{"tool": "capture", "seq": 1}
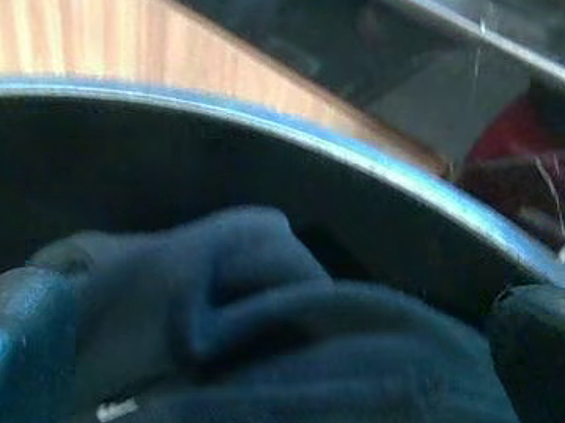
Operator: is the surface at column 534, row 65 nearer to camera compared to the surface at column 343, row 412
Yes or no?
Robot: no
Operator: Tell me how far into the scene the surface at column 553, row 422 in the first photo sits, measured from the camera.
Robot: 0.088 meters
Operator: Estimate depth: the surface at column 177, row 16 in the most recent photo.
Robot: 0.630 meters
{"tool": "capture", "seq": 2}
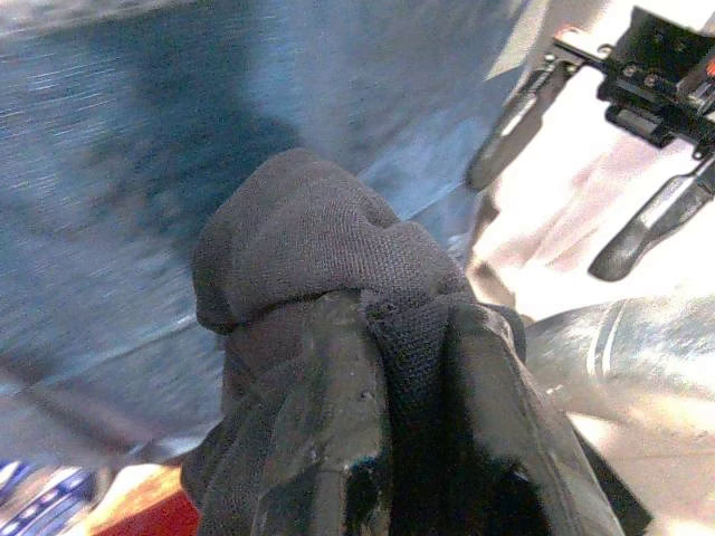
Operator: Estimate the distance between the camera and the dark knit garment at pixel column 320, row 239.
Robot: 0.104 meters
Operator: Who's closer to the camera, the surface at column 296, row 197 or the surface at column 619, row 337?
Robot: the surface at column 296, row 197
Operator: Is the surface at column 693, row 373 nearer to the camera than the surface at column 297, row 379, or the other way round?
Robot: the surface at column 297, row 379
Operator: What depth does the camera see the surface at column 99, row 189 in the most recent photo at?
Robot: 0.206 meters
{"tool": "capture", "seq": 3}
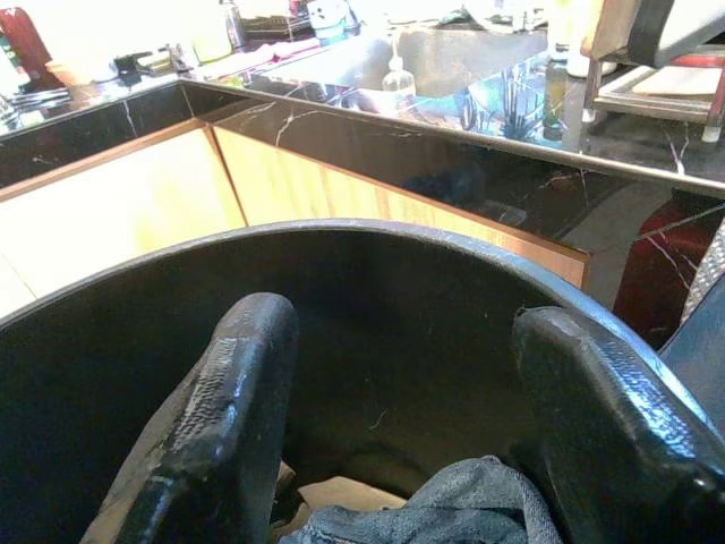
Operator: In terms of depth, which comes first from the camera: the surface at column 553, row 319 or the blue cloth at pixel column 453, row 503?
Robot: the surface at column 553, row 319
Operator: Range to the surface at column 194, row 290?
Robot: 0.224 meters
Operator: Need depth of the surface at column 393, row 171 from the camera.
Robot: 0.672 meters
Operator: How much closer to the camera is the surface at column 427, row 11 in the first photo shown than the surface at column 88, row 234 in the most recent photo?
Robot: 0.746 meters
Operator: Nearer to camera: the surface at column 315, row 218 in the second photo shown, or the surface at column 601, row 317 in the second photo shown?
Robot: the surface at column 315, row 218 in the second photo shown
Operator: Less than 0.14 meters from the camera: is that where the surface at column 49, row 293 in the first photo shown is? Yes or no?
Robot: yes
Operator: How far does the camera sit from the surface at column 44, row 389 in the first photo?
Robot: 0.075 meters
